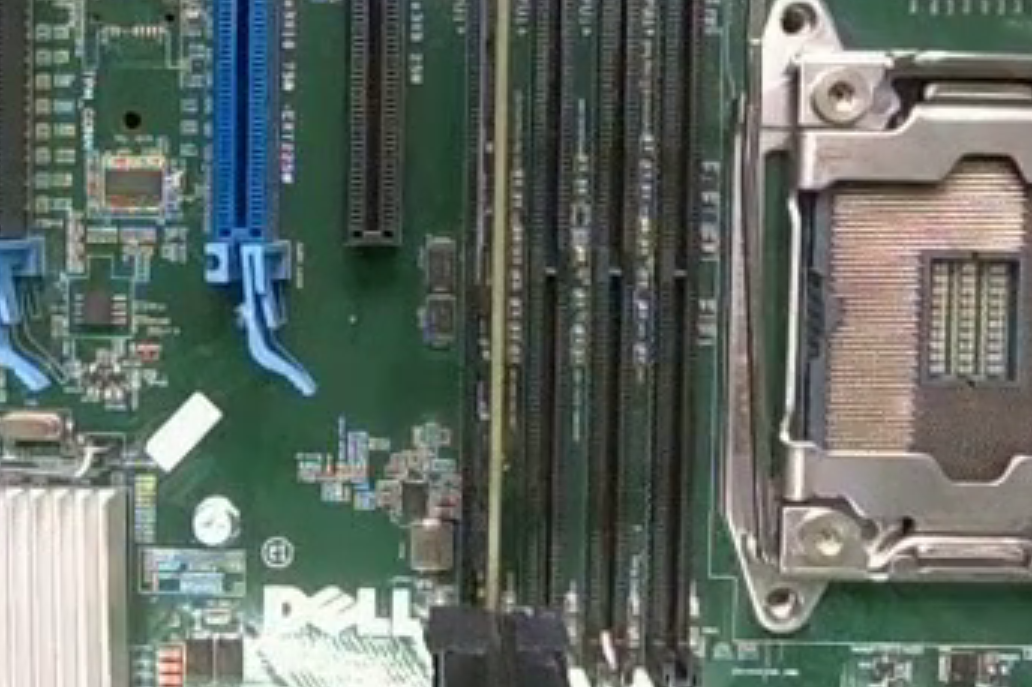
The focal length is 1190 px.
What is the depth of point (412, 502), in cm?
19.4
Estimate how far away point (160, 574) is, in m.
0.20
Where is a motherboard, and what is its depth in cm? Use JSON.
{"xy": [514, 79], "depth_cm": 18.8}
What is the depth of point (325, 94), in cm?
19.1
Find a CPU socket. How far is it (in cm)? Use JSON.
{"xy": [973, 238], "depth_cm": 18.7}
